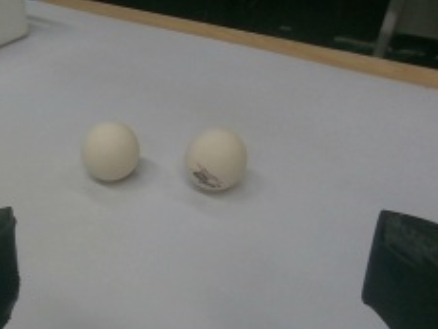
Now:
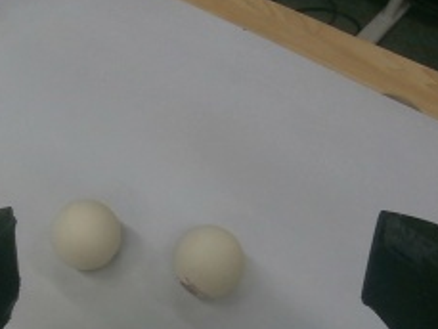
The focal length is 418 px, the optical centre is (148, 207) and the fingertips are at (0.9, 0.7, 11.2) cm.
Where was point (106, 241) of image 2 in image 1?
[127, 146]
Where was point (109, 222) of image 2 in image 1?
[131, 138]
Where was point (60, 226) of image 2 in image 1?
[89, 138]
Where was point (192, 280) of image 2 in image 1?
[204, 165]
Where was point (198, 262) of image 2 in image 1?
[207, 149]
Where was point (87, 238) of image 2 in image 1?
[112, 147]
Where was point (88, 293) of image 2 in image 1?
[113, 201]
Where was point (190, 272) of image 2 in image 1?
[201, 159]
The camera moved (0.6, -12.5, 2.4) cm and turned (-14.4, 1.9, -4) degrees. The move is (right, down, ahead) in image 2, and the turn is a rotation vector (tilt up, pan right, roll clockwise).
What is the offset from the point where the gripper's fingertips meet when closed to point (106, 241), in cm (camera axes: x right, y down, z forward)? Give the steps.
Same point in image 1: (127, 146)
Lens distortion: small
With the camera's turn undone = (127, 146) rotated by (14.4, -1.9, 4) degrees = (119, 30)
Disparity in y = 30 - 241 = -211 px
Pixels from centre = 30 - 207 = -177 px
Depth = (focal length * move down - pixels from centre * move ahead) / disparity = (418 * (-12.5) - (-177) * 2.4) / (-211) = (-5225 - (-424.8)) / (-211) = -4800.2 / (-211) = 22.7 cm
Right of the camera = (x - centre x) * depth / focal length = (106 - 148) * 22.7 / 418 = -2.3 cm
Down from the camera = (y - centre y) * depth / focal length = (241 - 207) * 22.7 / 418 = 1.8 cm
Offset = (right, down, depth) - fingertips = (-2.3, 1.8, 22.7) - (0.9, 0.7, 11.2) = (-3.2, 1.1, 11.5) cm
Between the fingers? no
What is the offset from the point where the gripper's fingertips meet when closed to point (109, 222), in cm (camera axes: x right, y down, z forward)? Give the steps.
Same point in image 1: (131, 138)
Lens distortion: small
With the camera's turn undone = (131, 138) rotated by (14.4, -1.9, 4) degrees = (124, 21)
Disparity in y = 21 - 222 = -201 px
Pixels from centre = 21 - 207 = -186 px
Depth = (focal length * move down - pixels from centre * move ahead) / disparity = (418 * (-12.5) - (-186) * 2.4) / (-201) = (-5225 - (-446.4)) / (-201) = -4778.6 / (-201) = 23.8 cm
Right of the camera = (x - centre x) * depth / focal length = (109 - 148) * 23.8 / 418 = -2.2 cm
Down from the camera = (y - centre y) * depth / focal length = (222 - 207) * 23.8 / 418 = 0.9 cm
Offset = (right, down, depth) - fingertips = (-2.2, 0.9, 23.8) - (0.9, 0.7, 11.2) = (-3.1, 0.2, 12.6) cm
Between the fingers? no
